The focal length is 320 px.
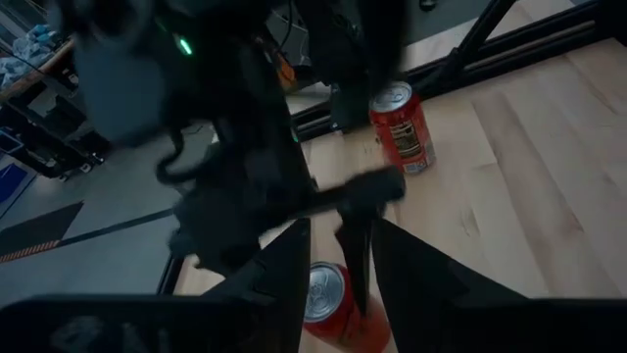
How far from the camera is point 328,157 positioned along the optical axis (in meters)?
0.56

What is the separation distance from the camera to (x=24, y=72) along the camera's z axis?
111.52 inches

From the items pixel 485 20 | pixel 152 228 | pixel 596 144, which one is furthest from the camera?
pixel 152 228

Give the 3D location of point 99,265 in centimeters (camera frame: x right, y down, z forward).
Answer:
(-155.6, 61.8, 225.9)

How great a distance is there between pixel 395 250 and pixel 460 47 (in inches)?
18.91

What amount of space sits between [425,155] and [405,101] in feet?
0.29

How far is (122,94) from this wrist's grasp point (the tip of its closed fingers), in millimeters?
129

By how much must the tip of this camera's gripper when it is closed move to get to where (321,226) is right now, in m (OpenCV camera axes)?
(-0.001, 0.052, 0.361)

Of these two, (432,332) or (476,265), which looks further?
(476,265)

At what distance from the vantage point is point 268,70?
19.5 cm

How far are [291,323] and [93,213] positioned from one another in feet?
11.09

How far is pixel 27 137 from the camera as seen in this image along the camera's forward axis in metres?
3.13

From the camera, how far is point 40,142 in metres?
3.19

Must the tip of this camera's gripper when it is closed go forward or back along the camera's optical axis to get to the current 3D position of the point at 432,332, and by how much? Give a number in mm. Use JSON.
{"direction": "back", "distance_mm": 44}

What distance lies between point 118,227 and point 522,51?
2793 mm

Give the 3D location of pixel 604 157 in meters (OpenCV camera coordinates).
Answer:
(0.320, -0.024, 0.347)

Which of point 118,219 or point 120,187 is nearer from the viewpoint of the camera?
point 118,219

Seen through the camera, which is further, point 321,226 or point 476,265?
point 321,226

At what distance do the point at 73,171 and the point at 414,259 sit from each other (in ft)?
14.85

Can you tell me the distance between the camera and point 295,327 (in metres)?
0.08

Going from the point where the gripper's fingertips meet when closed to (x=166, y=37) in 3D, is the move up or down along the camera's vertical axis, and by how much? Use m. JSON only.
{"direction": "up", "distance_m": 0.085}

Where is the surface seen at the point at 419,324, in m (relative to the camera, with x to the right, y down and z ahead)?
(0.023, 0.032, 0.071)

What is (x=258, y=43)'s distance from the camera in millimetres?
192

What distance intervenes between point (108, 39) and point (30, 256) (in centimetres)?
372.9

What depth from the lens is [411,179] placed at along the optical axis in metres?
0.45

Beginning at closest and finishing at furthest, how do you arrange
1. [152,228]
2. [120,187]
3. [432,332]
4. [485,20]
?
[432,332]
[485,20]
[152,228]
[120,187]

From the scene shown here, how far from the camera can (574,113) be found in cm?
39.6
